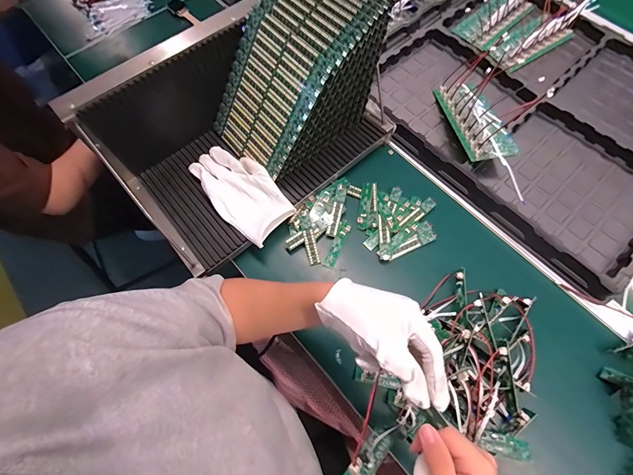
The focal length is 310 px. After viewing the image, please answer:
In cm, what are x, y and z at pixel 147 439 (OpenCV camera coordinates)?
(-11.4, 13.6, 21.1)

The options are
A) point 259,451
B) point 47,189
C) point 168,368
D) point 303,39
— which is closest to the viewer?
point 168,368

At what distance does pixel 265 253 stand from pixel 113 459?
34.3 cm

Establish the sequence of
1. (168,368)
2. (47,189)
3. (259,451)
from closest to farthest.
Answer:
(168,368), (259,451), (47,189)

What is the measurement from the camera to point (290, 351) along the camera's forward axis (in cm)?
47.7

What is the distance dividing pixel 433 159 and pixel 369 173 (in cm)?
11.2

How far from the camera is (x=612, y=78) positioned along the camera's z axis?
2.116 feet

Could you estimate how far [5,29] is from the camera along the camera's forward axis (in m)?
0.697

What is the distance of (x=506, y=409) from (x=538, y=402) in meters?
0.085

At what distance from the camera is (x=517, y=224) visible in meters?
0.495

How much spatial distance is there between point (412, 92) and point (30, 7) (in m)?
0.791

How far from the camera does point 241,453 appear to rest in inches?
10.82

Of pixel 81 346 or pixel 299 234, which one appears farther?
pixel 299 234

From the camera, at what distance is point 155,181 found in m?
0.509

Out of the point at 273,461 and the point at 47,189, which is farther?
the point at 47,189

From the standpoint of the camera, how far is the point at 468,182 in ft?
1.726

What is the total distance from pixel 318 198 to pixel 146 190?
280mm

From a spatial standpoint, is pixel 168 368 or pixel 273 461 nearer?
pixel 168 368

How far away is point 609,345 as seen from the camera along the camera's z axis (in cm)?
43.9

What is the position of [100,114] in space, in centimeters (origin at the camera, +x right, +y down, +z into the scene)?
(-28.2, -16.0, 40.9)

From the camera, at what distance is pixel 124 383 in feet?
0.677

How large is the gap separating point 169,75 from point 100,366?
0.394 metres

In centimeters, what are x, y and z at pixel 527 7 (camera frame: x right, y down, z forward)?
(48.1, -52.4, 71.7)
